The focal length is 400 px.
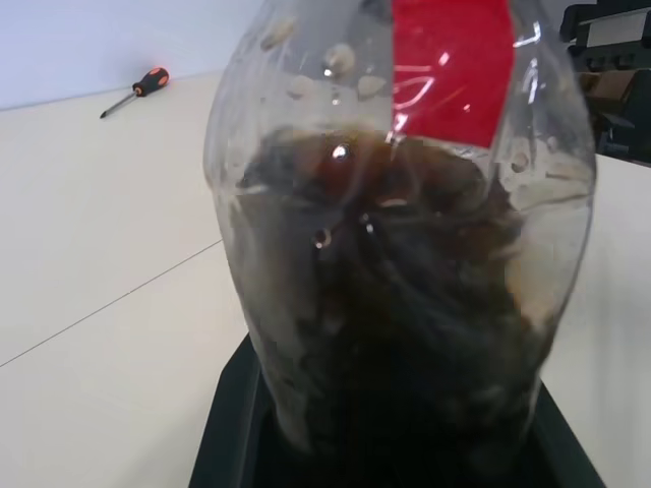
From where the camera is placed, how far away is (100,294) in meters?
0.261

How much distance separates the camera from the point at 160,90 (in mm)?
635

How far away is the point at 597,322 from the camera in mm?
273

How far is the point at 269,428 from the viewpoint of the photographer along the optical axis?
0.061m

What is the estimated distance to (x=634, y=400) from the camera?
22.7cm

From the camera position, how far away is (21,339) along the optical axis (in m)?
0.229

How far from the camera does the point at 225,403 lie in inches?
2.67

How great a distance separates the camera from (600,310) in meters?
0.283

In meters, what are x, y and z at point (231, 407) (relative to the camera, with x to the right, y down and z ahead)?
(-0.016, 0.027, 0.066)

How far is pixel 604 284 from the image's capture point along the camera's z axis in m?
0.308

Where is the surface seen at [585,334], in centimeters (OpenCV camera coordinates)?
(16.8, 5.9, 26.3)

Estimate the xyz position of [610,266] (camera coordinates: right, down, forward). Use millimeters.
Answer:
(230, 17, 327)
